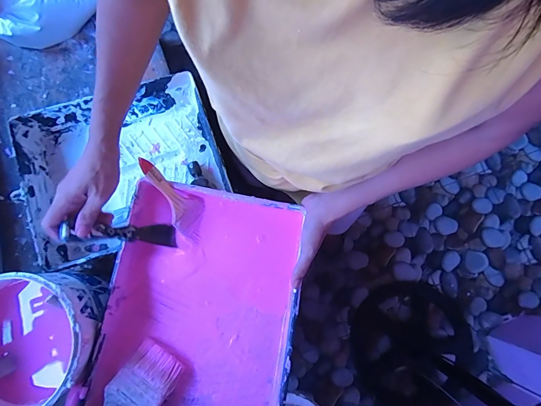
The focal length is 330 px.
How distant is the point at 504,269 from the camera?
134.8 centimetres

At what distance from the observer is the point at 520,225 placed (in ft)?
4.54

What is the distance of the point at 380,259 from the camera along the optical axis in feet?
4.46

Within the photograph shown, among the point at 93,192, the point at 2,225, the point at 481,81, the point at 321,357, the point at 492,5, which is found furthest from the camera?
the point at 321,357

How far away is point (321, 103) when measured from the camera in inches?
9.84

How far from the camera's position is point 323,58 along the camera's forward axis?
0.734 ft

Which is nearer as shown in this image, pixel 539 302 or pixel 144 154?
pixel 144 154

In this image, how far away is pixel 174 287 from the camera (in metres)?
0.52

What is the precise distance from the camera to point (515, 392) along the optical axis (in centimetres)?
113.2

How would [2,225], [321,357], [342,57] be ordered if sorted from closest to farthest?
[342,57], [2,225], [321,357]

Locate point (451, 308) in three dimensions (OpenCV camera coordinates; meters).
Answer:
(0.721, 0.417, 1.319)

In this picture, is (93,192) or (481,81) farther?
(93,192)

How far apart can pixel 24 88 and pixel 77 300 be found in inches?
19.33

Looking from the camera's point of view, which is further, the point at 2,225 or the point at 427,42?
the point at 2,225

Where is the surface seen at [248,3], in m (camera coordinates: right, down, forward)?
(-0.014, -0.126, 0.201)

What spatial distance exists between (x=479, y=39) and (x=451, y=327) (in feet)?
4.63

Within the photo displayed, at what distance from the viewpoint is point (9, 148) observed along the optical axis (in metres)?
0.65

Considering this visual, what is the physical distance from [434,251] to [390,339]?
39.6 cm

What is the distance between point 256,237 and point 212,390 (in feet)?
0.77

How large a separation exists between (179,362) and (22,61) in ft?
2.23

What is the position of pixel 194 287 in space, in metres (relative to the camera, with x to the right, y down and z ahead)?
(-0.121, 0.134, 0.526)

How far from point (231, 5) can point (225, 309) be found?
439 millimetres

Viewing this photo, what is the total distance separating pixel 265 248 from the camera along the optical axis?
0.54 meters
